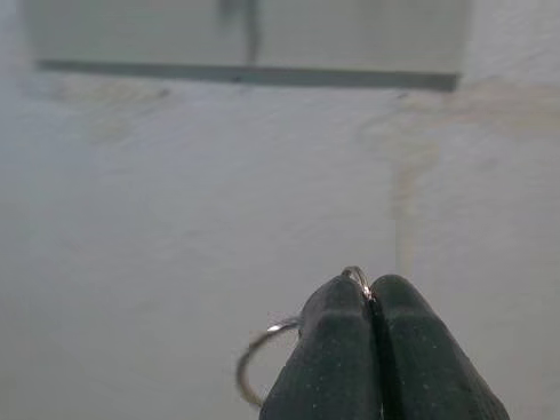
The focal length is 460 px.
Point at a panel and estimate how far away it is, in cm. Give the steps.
Pixel: (239, 37)
Edge pixels: (30, 45), (463, 45)
Span in pixels = 463 - 30 = 433 px
True span ≈ 29.3 cm
Depth = focal length × true span / span in pixels = 460 × 29.3 / 433 = 31.1 cm
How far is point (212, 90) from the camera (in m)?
0.323
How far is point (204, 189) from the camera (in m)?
0.363
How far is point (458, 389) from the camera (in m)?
0.063
